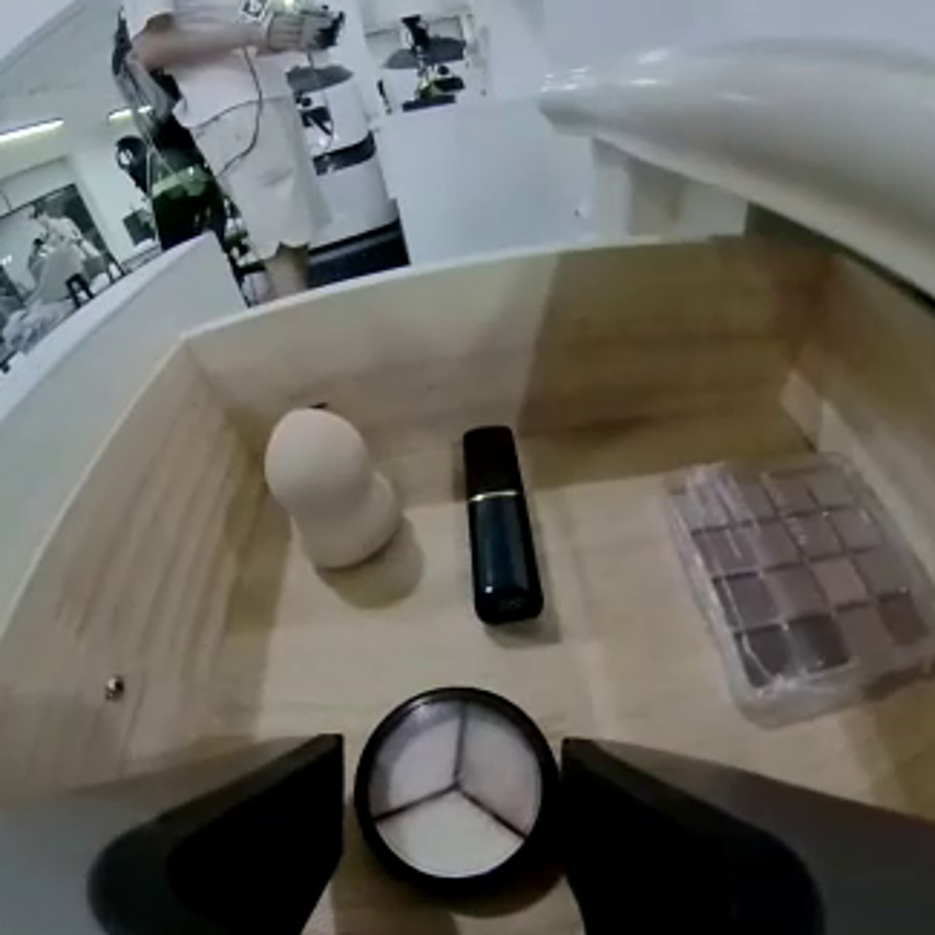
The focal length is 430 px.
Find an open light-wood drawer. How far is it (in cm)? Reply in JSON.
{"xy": [113, 608], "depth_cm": 10.3}
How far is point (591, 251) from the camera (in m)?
0.126
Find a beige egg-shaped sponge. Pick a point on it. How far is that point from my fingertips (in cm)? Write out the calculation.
Where the fingertips would meet: pixel (416, 733), depth ≈ 10.7 cm
Beige egg-shaped sponge: pixel (332, 487), depth ≈ 13.3 cm
Ahead = object depth - fingertip depth = 13.3 - 10.7 = 2.6 cm
Right of the fingertips ≈ -2.8 cm
Down from the fingertips ≈ -6.6 cm
Total distance = sqrt(ahead^2 + right^2 + down^2) = sqrt(2.6^2 + (-2.8)^2 + (-6.6)^2) = 7.6 cm
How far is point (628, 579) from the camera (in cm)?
13.7
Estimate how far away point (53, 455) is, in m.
0.092
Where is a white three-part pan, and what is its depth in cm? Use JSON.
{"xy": [455, 804], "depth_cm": 9.5}
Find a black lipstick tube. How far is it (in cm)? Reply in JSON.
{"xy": [504, 527], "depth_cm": 13.6}
